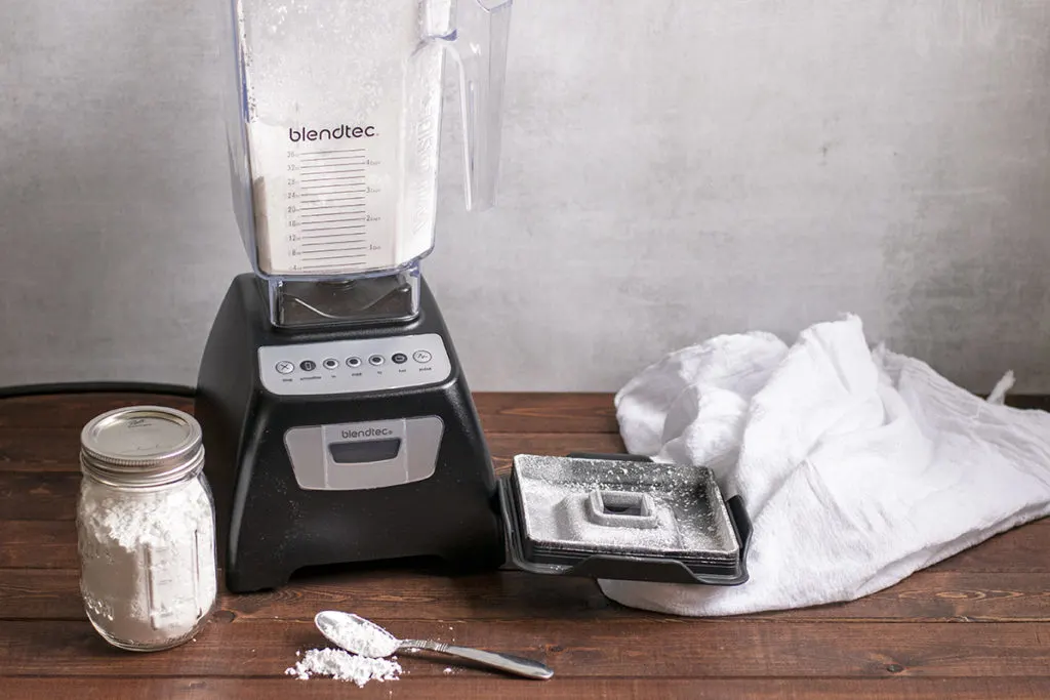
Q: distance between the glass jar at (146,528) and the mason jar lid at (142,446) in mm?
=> 46
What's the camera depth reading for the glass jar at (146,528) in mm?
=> 1058
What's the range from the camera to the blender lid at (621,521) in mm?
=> 1166
